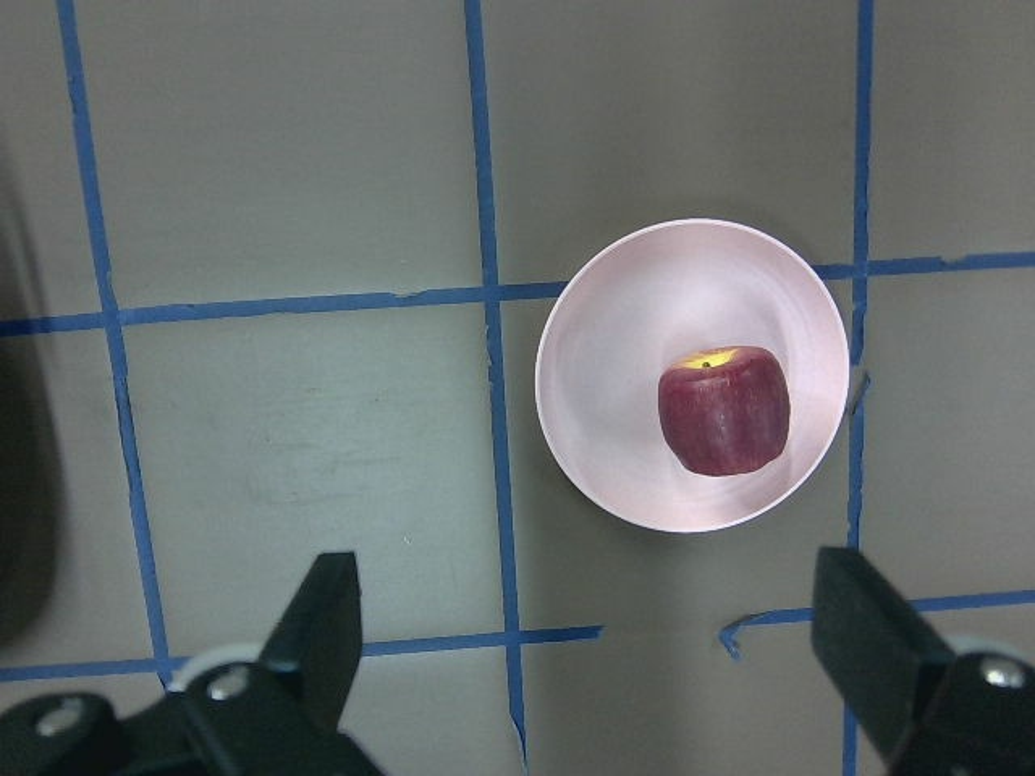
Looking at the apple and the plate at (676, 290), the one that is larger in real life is the plate.
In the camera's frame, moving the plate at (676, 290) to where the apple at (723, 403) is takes 14 millimeters right, 70 millimeters down and 61 millimeters back.
